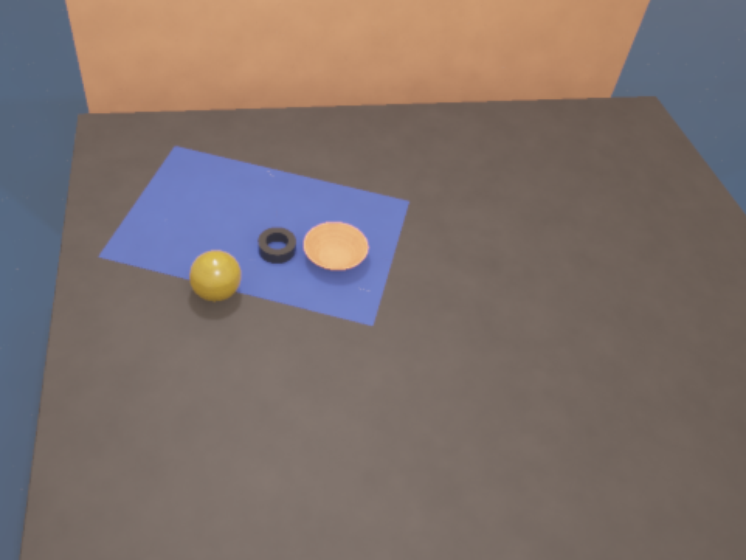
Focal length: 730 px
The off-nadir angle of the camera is 41 deg.
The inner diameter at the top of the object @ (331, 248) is 8.6 centimetres.
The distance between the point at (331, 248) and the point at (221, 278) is 18.6 centimetres.
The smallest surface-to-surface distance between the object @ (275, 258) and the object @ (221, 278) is 5.2 centimetres.
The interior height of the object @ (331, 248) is 2.3 centimetres.
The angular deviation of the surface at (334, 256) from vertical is 90 deg.
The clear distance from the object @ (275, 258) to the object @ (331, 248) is 1.3 centimetres.
